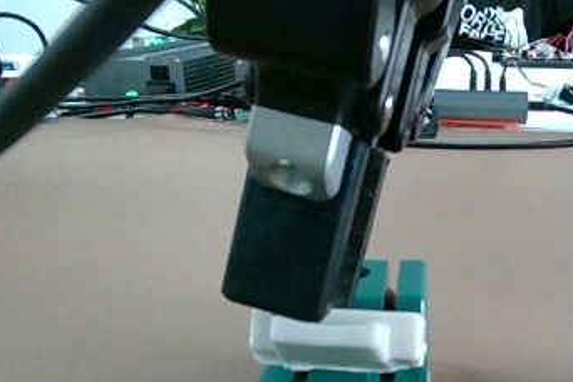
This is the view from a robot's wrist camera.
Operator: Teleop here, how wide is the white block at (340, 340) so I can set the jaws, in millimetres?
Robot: 14
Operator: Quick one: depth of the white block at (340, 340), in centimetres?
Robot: 14.2
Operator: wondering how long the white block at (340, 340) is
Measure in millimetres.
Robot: 40
